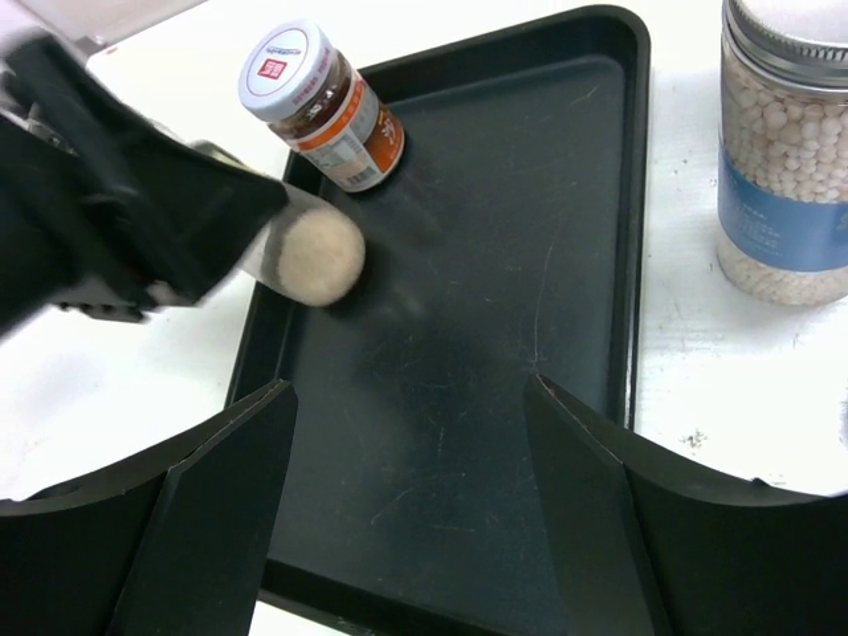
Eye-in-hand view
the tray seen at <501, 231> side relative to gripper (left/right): Right.
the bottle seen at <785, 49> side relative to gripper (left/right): Right.
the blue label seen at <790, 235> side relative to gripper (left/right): Right.
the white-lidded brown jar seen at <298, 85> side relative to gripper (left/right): Left.
